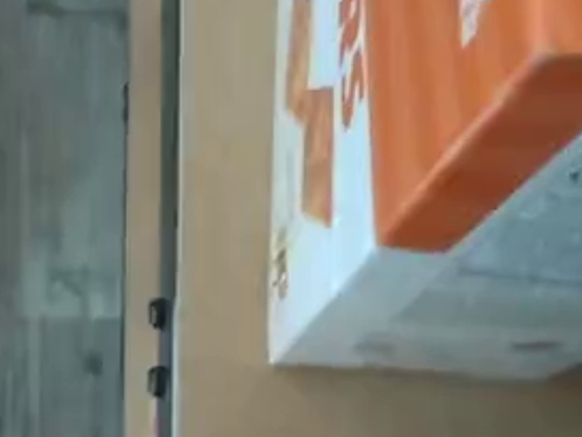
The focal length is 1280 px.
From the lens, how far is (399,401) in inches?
12.78

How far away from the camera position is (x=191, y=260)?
13.02 inches

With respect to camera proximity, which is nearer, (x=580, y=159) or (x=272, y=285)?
(x=580, y=159)

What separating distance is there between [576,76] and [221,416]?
0.205m

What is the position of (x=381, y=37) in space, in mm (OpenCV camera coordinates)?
(14, -28, 198)

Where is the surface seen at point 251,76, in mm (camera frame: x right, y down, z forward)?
(-11, -38, 346)

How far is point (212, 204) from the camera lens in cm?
33.6

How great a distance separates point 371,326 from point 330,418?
0.212 ft

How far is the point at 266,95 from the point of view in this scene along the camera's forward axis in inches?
13.59

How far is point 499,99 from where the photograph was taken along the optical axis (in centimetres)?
13.9

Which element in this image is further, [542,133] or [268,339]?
[268,339]

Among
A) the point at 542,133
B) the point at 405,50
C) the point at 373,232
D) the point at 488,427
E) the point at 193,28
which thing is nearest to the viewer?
the point at 542,133

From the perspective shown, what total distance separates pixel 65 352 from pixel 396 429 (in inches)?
29.11

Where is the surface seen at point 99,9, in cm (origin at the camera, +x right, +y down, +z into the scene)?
(-16.4, -17.8, 111.4)

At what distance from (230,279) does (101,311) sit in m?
0.729

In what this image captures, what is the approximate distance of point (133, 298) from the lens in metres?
0.985

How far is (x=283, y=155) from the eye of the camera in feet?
0.998

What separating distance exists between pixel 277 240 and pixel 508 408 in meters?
0.074

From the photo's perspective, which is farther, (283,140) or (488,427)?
(488,427)

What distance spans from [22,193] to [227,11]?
739 millimetres

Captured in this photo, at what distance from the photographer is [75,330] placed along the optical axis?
1037 millimetres

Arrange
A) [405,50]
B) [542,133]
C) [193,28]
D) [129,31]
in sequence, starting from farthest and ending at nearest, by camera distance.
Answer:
[129,31] > [193,28] > [405,50] > [542,133]

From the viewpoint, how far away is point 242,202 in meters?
0.337
